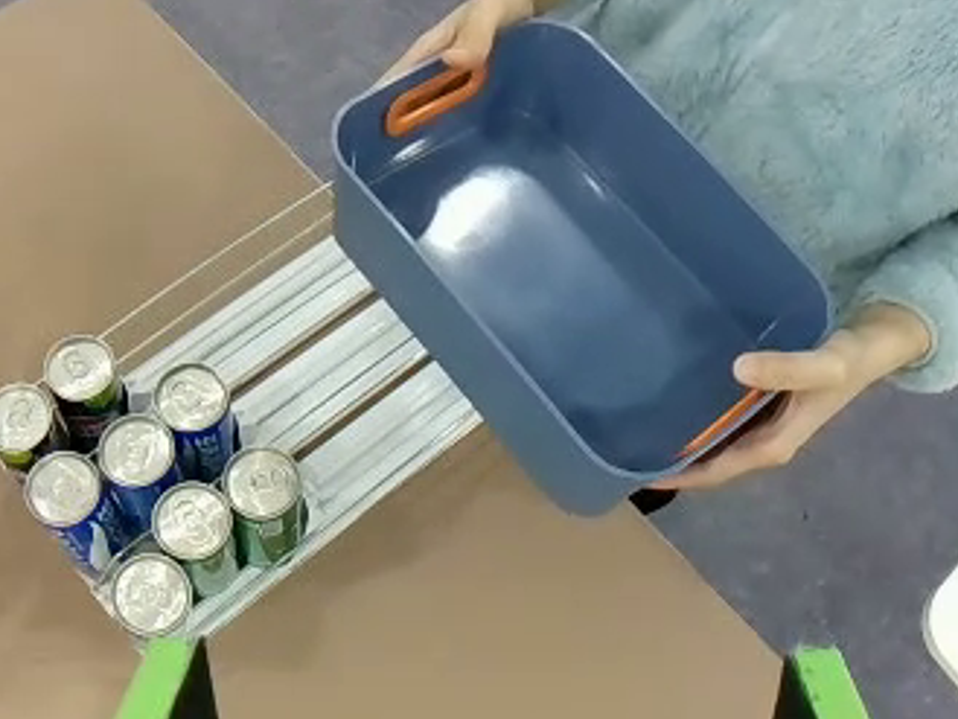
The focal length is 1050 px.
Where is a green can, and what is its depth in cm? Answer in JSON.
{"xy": [260, 481], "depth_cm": 67.1}
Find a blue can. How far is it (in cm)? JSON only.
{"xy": [138, 467], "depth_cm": 66.0}
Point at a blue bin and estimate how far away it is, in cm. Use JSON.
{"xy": [551, 237], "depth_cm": 70.3}
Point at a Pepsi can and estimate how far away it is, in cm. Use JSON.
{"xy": [65, 496], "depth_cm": 64.4}
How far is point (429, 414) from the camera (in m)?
0.856
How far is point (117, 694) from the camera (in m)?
0.730
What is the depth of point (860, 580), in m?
1.824
